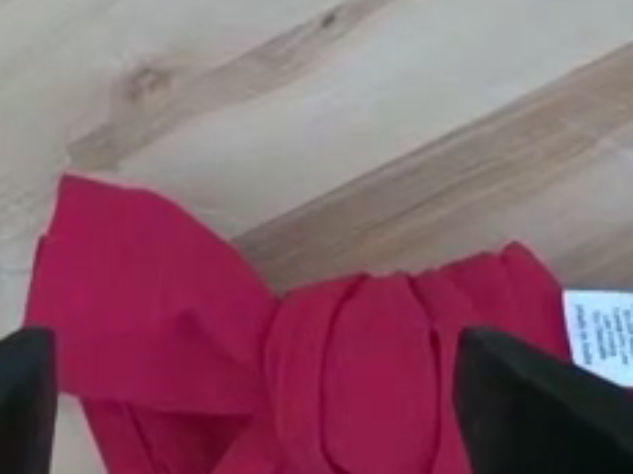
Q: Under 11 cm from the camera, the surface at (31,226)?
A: Nope.
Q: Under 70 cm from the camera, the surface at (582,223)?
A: Yep.
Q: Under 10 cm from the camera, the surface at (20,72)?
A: Nope.
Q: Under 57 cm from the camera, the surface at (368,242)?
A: Yep.
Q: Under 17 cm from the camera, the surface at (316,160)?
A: Nope.
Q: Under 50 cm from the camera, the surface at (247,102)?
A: Yep.
